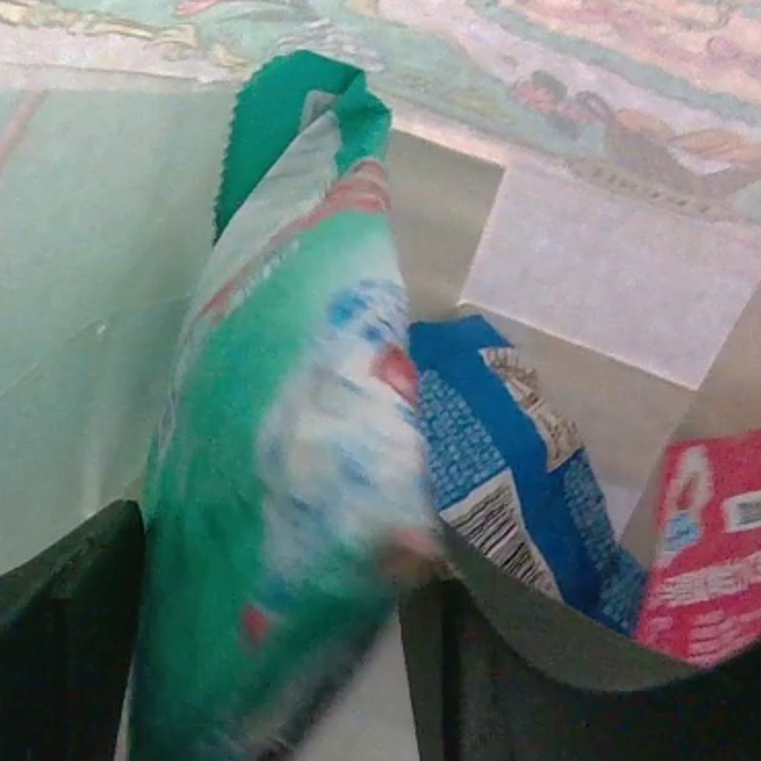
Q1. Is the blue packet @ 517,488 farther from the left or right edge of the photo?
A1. Left

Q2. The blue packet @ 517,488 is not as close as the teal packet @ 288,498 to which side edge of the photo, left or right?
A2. Left

